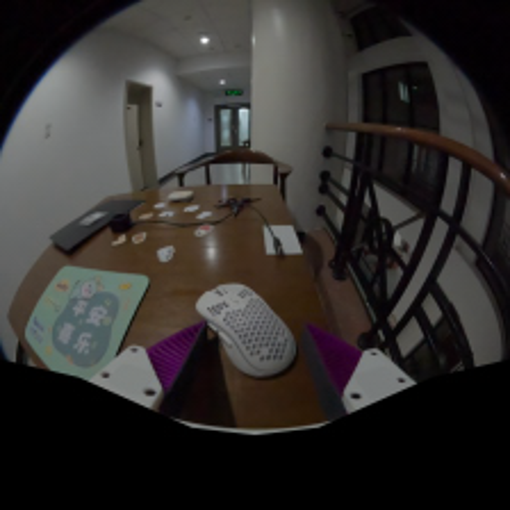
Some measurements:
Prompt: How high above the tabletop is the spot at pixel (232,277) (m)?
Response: 0.000

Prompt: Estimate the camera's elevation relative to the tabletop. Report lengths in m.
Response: 0.188

